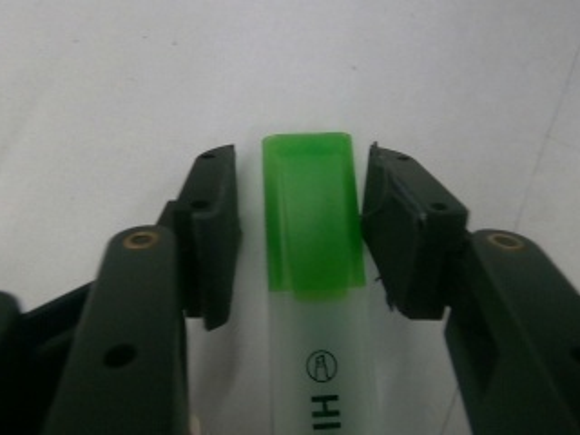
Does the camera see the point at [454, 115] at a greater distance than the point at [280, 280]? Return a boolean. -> True
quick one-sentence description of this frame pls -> Two black gripper fingers sit on either side of a highlighter-like object with a green end and a translucent whitish body with black printing, over a pale surface.
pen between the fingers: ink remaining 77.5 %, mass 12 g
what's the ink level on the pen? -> 77.5 % remaining
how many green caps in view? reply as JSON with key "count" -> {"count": 1}
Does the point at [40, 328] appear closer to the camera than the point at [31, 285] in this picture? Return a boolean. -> True
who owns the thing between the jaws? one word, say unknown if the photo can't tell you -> Unknown
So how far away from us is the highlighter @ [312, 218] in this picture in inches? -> 3.6 inches
